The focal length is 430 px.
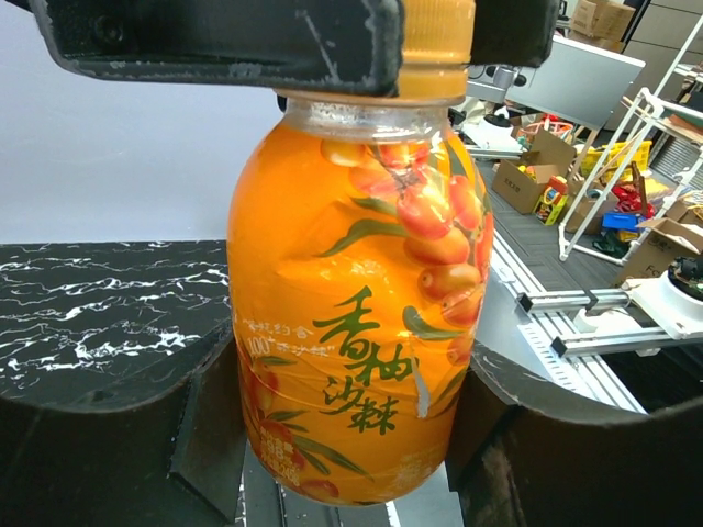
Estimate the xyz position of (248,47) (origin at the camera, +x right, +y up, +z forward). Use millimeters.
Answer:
(-18, 37, 71)

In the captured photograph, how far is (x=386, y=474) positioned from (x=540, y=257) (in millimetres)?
2671

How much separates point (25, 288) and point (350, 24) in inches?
31.63

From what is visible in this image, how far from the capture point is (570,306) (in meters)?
0.84

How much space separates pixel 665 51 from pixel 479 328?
422.2 cm

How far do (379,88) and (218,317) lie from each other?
67.7cm

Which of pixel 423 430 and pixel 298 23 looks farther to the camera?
pixel 423 430

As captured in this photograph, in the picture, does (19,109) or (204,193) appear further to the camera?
(204,193)

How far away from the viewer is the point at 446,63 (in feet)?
0.24

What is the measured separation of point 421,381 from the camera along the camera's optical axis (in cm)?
9.1

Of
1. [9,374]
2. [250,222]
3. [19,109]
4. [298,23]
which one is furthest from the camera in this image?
[19,109]

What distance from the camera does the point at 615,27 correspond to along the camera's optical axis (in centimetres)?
350.5

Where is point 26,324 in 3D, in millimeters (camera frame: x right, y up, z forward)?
(-476, -83, 617)

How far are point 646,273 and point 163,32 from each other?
8.991 ft

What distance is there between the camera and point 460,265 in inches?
3.28

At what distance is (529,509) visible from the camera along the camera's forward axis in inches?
2.78

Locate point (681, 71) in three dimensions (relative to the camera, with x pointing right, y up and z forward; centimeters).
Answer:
(253.6, 151.2, 327.3)

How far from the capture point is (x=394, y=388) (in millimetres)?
90

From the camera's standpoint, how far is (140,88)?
67.5cm

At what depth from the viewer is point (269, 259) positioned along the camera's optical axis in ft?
0.27

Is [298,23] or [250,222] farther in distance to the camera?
[250,222]

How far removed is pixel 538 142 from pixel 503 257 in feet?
8.03

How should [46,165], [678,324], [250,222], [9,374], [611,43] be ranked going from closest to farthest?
[250,222]
[9,374]
[46,165]
[678,324]
[611,43]
